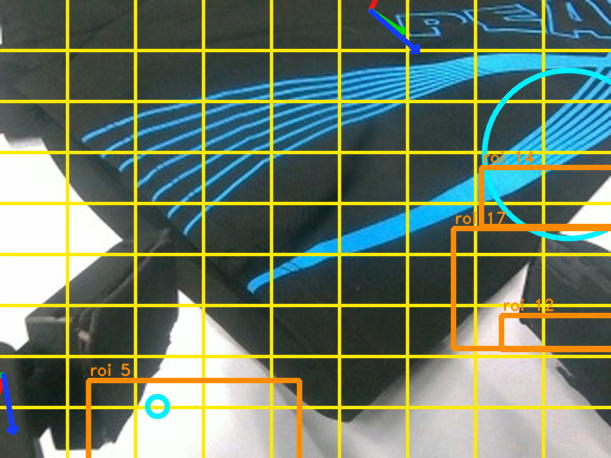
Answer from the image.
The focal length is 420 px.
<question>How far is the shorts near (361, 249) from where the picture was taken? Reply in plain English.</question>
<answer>5 in from the camera.</answer>
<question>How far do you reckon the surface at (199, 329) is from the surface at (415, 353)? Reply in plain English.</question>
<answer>I'd say 3 in.</answer>
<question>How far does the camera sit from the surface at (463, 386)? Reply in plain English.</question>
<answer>Its depth is about 4 in.</answer>
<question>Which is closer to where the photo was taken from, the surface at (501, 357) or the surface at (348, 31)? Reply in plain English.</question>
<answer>I'd say the surface at (501, 357).</answer>
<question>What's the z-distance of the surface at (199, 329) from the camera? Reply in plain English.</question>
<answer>5 in or so.</answer>
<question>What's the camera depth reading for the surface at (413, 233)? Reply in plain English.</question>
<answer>Somewhere near 6 in.</answer>
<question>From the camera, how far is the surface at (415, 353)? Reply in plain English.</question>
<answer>That's 5 in.</answer>
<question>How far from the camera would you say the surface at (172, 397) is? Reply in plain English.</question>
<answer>The depth is 5 in.</answer>
